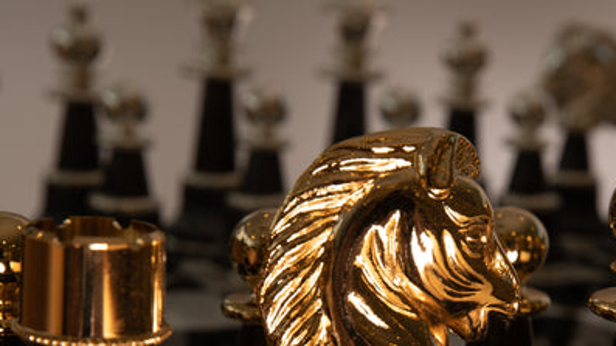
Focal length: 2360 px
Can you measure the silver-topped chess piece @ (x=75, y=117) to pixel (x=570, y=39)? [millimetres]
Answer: approximately 203 millimetres
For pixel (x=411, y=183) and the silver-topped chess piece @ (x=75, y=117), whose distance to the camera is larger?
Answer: the silver-topped chess piece @ (x=75, y=117)
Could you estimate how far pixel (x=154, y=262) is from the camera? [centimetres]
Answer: approximately 34.3 centimetres
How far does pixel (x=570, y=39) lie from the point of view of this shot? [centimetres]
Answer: approximately 86.8 centimetres
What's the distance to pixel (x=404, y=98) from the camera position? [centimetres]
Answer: approximately 74.6 centimetres
